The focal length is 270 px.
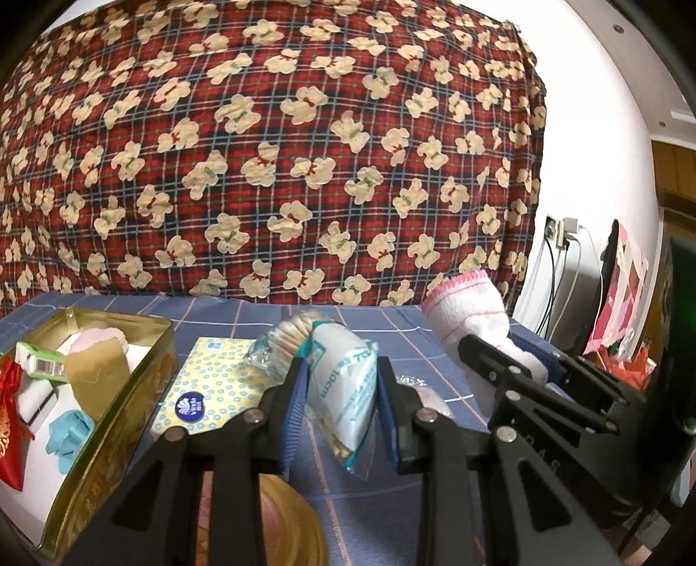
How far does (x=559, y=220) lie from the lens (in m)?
0.622

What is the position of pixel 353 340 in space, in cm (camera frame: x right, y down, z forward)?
(0.6, 1.9, 12.1)

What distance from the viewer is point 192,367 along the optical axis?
0.605 ft

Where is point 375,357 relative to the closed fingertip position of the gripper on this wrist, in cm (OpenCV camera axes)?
(1.5, -0.9, -1.9)

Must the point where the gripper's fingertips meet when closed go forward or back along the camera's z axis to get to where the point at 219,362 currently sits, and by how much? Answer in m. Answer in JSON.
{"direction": "forward", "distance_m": 0.068}

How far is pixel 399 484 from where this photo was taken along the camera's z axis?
0.164 m

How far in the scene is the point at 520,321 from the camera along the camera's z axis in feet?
2.312

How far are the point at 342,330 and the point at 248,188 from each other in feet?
1.177

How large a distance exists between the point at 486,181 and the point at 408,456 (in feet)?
2.098

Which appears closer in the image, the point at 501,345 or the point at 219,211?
the point at 501,345

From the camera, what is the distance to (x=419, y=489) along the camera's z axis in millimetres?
160

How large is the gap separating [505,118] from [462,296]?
0.648 meters

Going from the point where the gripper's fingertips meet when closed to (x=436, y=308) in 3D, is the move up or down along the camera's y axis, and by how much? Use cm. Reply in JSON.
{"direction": "up", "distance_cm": 2.8}

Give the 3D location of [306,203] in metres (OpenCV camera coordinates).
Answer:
(-0.057, -0.161, 0.431)

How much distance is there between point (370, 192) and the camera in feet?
1.504

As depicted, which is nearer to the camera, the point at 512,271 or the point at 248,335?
the point at 248,335

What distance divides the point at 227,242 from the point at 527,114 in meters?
0.782

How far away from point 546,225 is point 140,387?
0.968 metres

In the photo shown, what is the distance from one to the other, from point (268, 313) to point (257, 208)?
0.579 feet

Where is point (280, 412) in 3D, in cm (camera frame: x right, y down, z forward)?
(-2.0, 3.8, 8.1)

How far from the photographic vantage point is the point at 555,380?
0.385 ft

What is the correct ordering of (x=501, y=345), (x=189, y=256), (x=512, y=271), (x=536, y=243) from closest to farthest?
(x=501, y=345), (x=189, y=256), (x=512, y=271), (x=536, y=243)

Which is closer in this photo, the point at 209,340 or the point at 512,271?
the point at 209,340

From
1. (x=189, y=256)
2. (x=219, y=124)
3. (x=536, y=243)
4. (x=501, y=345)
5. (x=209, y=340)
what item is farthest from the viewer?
(x=536, y=243)

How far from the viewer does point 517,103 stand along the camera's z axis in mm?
441

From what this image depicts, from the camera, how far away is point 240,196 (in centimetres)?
39.2

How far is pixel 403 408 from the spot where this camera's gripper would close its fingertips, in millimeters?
53
